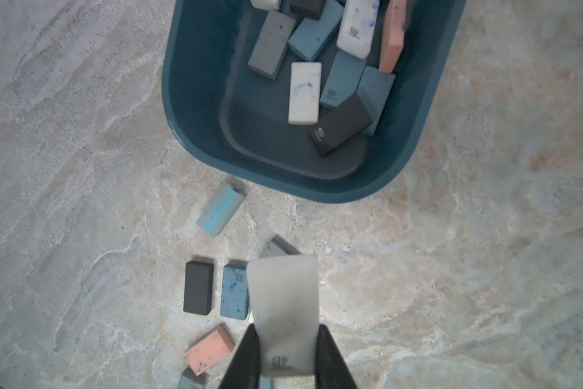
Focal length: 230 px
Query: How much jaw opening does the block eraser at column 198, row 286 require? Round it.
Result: Approximately 3 centimetres.
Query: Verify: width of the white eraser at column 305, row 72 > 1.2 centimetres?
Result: Yes.
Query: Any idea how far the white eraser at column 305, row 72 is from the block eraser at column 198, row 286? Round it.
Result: Approximately 20 centimetres.
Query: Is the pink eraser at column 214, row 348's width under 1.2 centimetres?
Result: No.
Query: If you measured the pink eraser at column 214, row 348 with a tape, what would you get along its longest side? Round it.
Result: Approximately 5 centimetres.
